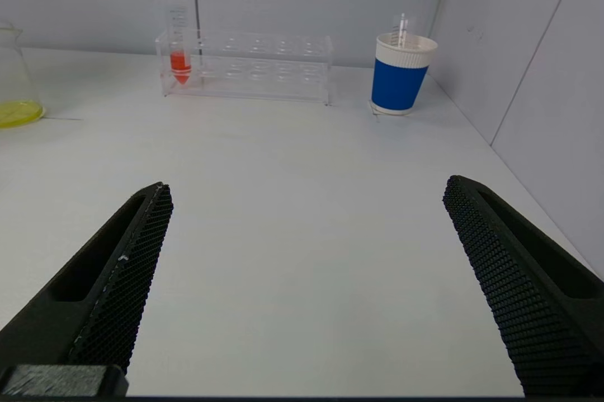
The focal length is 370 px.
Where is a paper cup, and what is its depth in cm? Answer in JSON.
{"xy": [402, 63], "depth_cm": 45.0}
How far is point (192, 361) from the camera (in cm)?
21.7
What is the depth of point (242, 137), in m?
0.43
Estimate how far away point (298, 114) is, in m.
0.49
